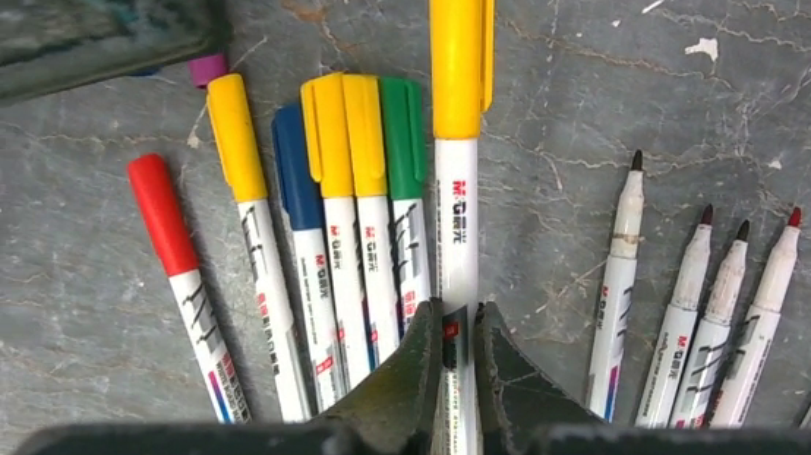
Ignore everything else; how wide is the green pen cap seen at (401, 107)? 1.2 centimeters
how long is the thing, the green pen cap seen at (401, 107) 3.9 centimeters
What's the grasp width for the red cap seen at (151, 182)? 1.2 centimeters
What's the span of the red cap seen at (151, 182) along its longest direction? 4.1 centimeters
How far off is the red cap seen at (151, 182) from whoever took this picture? 19.2 centimeters
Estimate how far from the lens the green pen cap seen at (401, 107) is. 18.4 centimeters
